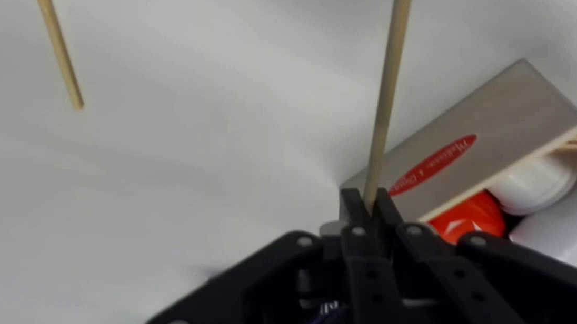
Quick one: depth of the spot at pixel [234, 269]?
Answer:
106 millimeters
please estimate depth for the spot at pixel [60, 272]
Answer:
347 millimeters
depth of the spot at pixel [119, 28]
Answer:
202 millimeters
